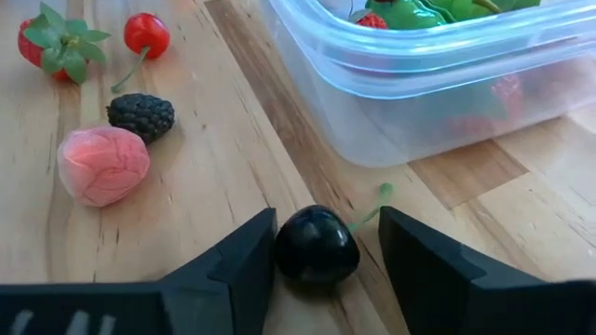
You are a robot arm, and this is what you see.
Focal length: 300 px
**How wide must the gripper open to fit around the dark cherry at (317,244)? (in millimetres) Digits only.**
25

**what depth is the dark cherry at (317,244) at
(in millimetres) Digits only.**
89

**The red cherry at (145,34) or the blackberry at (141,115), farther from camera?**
red cherry

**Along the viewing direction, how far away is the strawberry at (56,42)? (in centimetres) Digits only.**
16.0

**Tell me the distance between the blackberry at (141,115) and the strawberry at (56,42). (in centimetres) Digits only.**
8.3

